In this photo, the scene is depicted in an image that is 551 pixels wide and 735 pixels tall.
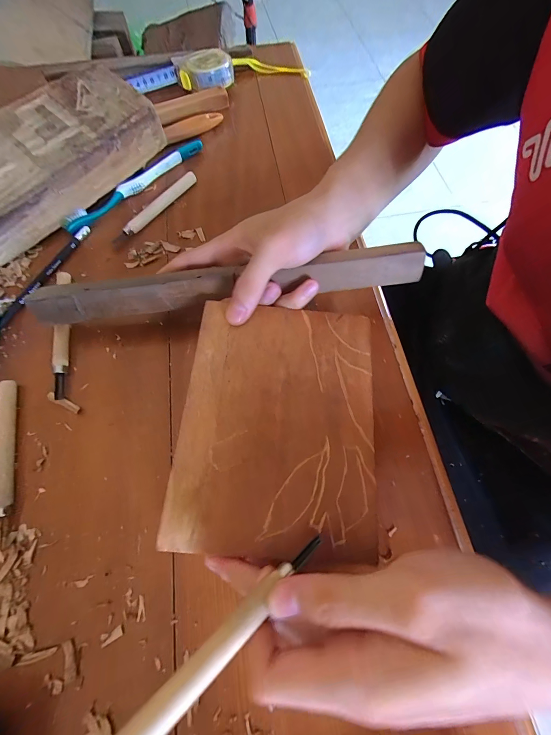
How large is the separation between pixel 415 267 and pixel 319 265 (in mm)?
76

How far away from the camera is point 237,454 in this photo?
197 millimetres

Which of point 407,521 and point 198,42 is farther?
point 198,42

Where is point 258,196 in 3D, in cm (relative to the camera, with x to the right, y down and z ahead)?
(-2.0, -20.0, 35.6)

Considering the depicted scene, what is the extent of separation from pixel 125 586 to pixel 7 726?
87mm

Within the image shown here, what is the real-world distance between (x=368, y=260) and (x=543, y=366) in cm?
16.0

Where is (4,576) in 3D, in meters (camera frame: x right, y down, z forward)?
(-0.181, 0.140, 0.205)

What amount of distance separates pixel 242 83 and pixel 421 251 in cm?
39.5

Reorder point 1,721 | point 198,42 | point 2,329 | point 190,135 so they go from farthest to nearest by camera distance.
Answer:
point 198,42
point 190,135
point 2,329
point 1,721

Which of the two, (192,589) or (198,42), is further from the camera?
(198,42)

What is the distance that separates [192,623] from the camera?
0.20 m

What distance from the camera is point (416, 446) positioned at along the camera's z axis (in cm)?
24.1

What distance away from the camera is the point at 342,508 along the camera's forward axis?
0.19 m

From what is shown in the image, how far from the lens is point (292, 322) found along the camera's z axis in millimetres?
239

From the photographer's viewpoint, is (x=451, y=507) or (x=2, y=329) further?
(x=2, y=329)

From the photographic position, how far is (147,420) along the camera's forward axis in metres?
0.25

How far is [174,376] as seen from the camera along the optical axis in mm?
263

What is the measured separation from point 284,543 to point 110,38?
139.8 cm

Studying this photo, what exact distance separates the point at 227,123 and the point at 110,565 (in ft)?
1.60

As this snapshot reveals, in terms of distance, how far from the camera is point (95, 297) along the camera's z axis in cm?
24.1

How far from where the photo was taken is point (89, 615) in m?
0.20

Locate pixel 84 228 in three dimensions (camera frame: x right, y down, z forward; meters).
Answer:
(-0.198, -0.145, 0.317)

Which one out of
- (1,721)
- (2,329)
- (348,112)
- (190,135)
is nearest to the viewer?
(1,721)
